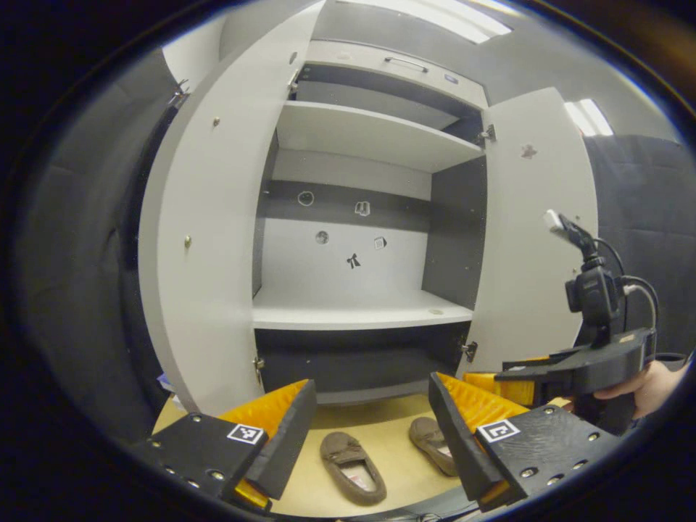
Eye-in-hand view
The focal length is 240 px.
From where this photo was taken, how far away is pixel (396, 436)? [millimetres]

roughly 348 millimeters

Give me the depth of pixel (439, 123). [millimetres]

roughly 547 millimeters

Distance of pixel (209, 391) from the lens? [millimetres]

roughly 135 millimeters

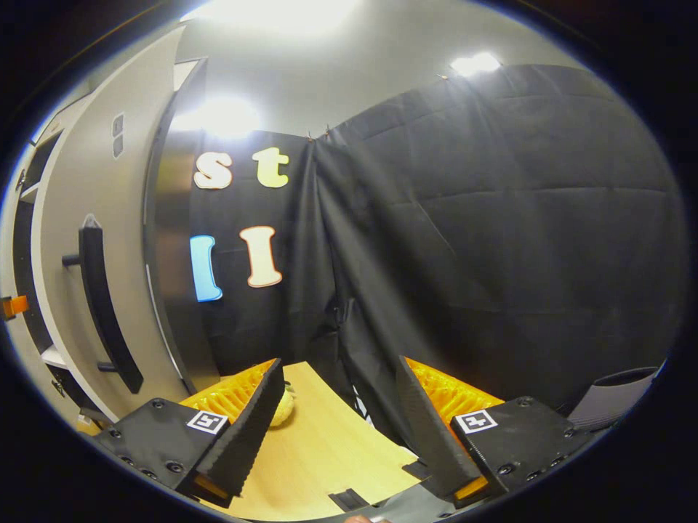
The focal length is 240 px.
From where this photo was taken, how far away is pixel (368, 168)? [millimetres]

roughly 851 millimeters

Give me the depth of pixel (448, 370). [millimetres]

roughly 631 millimeters

Distance of pixel (425, 132) from the lens? [millimetres]

roughly 654 millimeters

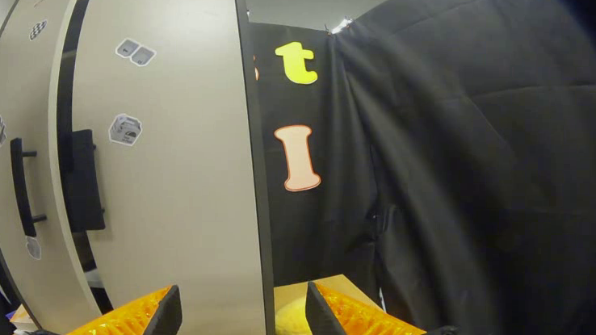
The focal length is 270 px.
From where this photo was taken, how far away is pixel (247, 230)? [millimetres]

roughly 316 millimeters

Give me the depth of pixel (267, 136). [millimetres]

roughly 972 millimeters

Distance of pixel (253, 297) from the lens? [millimetres]

roughly 322 millimeters

